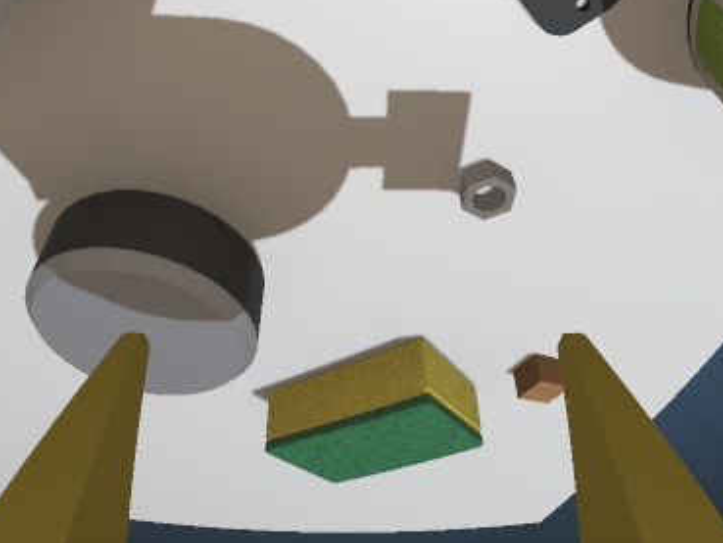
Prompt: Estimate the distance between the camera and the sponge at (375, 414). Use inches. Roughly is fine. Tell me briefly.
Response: Roughly 9 inches from the viewpoint.

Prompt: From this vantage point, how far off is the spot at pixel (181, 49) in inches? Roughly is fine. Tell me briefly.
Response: Depth: 5 inches.

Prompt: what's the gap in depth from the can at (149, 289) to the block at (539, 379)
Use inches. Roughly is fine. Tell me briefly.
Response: Depth difference is 3 inches.

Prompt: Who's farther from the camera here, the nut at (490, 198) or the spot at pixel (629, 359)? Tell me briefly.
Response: Probably the spot at pixel (629, 359).

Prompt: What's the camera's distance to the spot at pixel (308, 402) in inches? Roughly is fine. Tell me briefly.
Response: Somewhere near 10 inches.

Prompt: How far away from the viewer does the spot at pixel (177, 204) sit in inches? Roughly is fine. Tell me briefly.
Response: It's about 7 inches away.

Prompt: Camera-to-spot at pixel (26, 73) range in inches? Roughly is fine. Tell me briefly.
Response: Roughly 5 inches.

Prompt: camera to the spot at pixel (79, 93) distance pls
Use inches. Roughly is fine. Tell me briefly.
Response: It's about 6 inches away.

